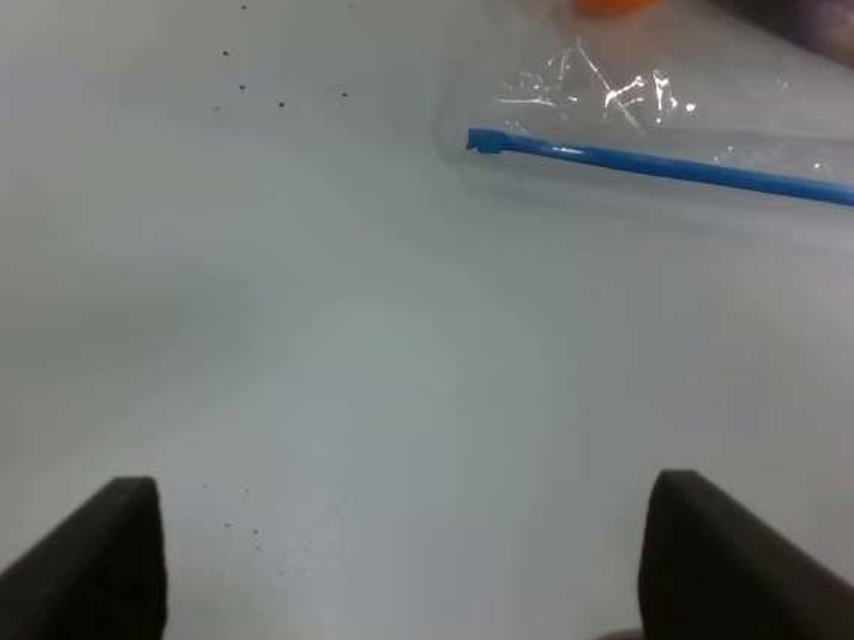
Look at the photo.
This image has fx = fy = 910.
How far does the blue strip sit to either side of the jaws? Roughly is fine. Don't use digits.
Five centimetres to the right
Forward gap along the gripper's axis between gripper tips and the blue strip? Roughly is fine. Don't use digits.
Thirty-seven centimetres
